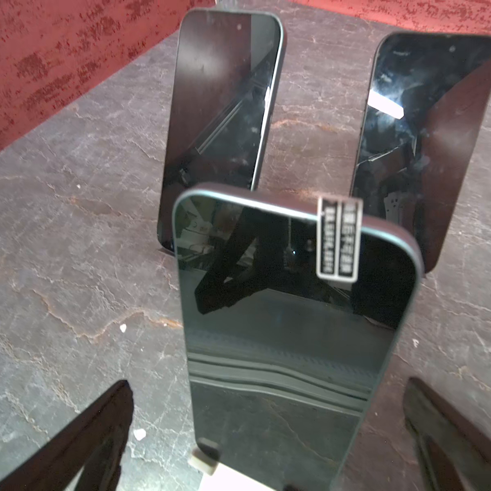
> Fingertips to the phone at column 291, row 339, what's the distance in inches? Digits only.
0.9
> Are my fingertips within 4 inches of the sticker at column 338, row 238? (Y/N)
Y.
